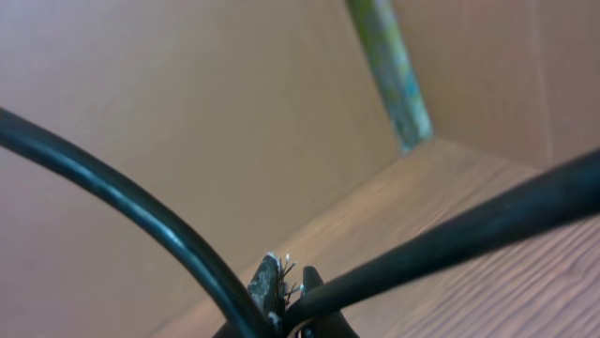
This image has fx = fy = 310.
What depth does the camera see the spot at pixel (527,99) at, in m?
Roughly 0.37 metres.

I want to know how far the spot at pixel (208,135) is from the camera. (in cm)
It's roughly 45 centimetres from the lens.

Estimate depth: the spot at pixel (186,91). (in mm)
Estimated at 427 millimetres.

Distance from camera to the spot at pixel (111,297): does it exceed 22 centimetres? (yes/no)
yes

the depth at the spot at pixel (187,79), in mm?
It's 423 millimetres away.

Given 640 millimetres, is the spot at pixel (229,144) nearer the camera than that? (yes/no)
yes

